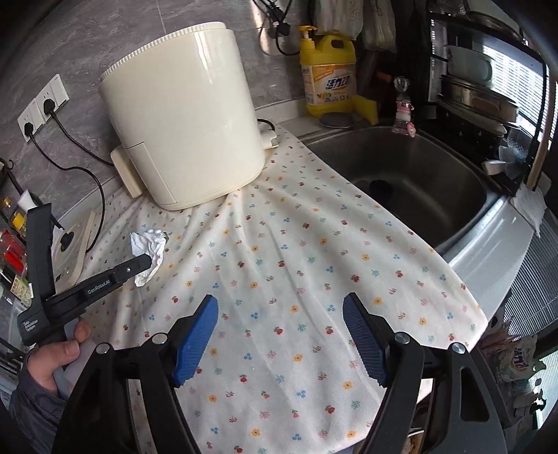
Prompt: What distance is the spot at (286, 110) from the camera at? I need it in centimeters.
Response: The spot at (286, 110) has a depth from the camera of 47.5 cm.

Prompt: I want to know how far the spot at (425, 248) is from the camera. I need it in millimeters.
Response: The camera sees the spot at (425, 248) at a depth of 196 mm.

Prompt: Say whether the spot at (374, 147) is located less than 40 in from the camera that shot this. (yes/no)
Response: Yes

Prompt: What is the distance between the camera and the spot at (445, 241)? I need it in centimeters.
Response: The camera is separated from the spot at (445, 241) by 20.8 cm.

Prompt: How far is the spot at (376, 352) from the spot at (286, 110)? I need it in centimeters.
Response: The straight-line distance between the spot at (376, 352) and the spot at (286, 110) is 55.1 cm.

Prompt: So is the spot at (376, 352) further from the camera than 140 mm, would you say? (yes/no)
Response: No

